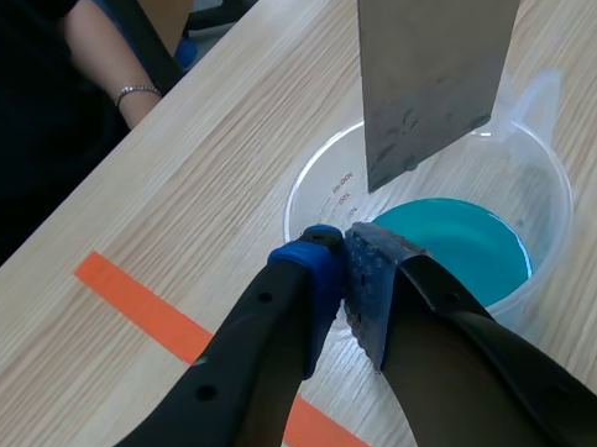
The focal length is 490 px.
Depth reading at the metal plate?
Maybe 103 millimeters.
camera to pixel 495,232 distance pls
The camera is 205 millimeters from pixel 495,232.
